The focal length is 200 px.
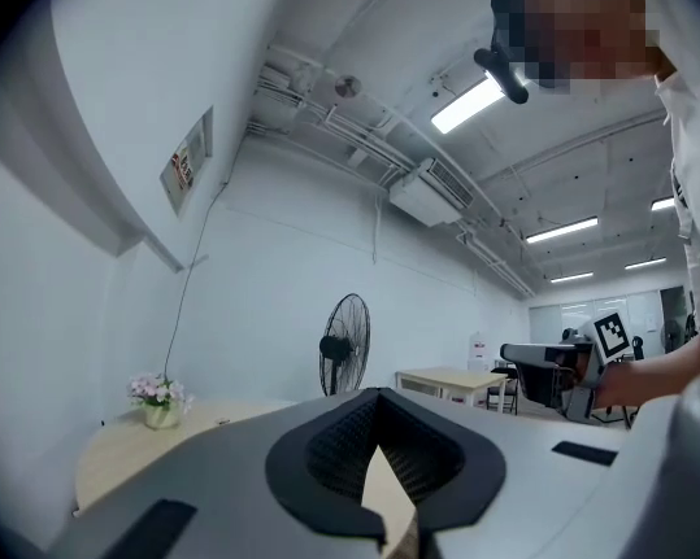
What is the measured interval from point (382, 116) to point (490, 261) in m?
3.320

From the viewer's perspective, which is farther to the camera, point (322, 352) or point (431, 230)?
point (431, 230)

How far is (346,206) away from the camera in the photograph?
7.918ft

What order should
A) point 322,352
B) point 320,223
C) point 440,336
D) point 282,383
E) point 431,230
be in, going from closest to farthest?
point 322,352, point 282,383, point 320,223, point 440,336, point 431,230

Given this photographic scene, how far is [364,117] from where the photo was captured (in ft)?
5.978

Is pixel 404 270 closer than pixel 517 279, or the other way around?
pixel 404 270

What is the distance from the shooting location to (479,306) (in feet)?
11.807

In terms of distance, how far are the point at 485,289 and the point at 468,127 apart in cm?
339.2

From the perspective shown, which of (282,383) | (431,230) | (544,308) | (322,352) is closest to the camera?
(322,352)

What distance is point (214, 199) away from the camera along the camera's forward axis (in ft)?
5.497

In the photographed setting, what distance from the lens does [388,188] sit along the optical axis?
106.25 inches

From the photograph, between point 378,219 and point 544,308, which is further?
point 544,308

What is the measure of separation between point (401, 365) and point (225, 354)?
2001 millimetres

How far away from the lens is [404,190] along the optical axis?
7.591 feet

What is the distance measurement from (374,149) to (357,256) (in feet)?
4.343

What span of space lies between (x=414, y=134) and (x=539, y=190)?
2.469 metres

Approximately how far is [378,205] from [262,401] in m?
2.570

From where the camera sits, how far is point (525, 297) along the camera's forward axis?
202.18 inches

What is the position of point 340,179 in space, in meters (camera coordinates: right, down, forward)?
(-0.139, -1.313, 2.446)

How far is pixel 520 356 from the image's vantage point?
0.673ft

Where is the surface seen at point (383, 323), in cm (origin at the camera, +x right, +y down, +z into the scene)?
(41.0, 54.6, 234.0)

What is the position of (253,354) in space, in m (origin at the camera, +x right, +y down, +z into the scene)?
(-0.872, 0.660, 1.623)

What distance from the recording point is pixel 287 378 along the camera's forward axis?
1.713 meters
